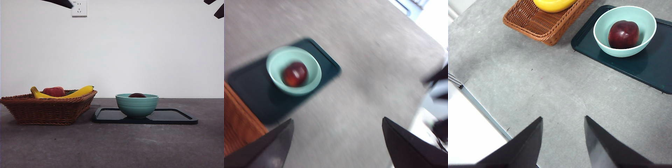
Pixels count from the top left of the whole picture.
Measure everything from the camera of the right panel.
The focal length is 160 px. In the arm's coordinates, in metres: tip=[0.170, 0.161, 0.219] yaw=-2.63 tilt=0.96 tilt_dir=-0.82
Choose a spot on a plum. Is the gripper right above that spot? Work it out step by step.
Plum: pixel (623, 33)
Going straight down, the gripper lands at: (598, 155)
Offset right in the picture ≈ 0.082 m
Offset up in the picture ≈ 0.212 m
Picture right, in the arm's axes = (cos(yaw), sin(yaw)) = (cos(-2.63), sin(-2.63)) = (-0.872, -0.490)
Picture up, in the arm's axes = (-sin(yaw), cos(yaw)) = (0.490, -0.872)
Move = offset right × picture right + offset up × picture up = 0.082 × (-0.872, -0.490) + 0.212 × (0.490, -0.872) = (0.032, -0.225) m
New position = tip + move = (0.170, 0.161) + (0.032, -0.225) = (0.202, -0.064) m
Length of the move = √(0.032² + (-0.225)²) = 0.227 m
Lined up (within 0.02 m)? 0.227 ≥ 0.02, so no
